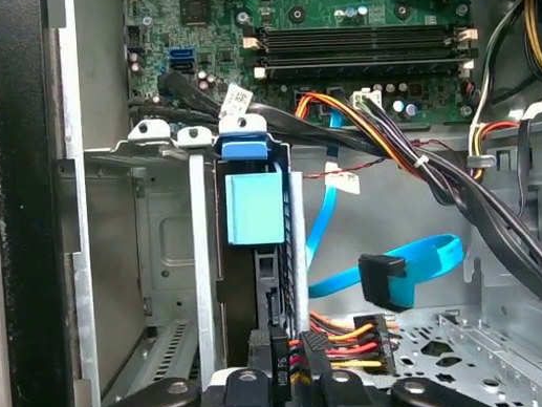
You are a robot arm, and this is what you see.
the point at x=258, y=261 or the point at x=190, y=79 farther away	The point at x=190, y=79
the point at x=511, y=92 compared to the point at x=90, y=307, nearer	The point at x=90, y=307
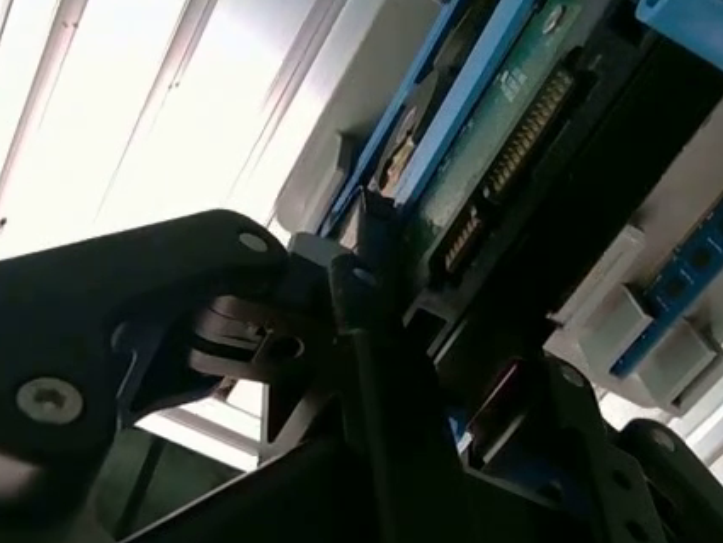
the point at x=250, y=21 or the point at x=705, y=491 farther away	The point at x=250, y=21
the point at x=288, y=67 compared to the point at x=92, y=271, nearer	The point at x=92, y=271
